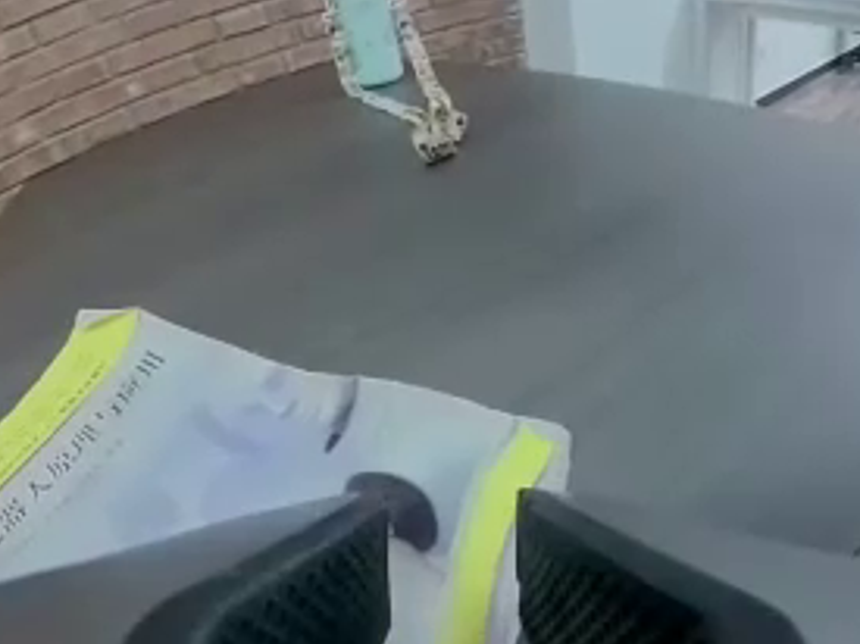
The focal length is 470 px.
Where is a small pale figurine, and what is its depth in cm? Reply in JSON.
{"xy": [367, 14], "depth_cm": 70.2}
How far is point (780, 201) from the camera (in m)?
0.268
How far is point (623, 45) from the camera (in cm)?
149.1
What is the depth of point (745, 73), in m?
2.115
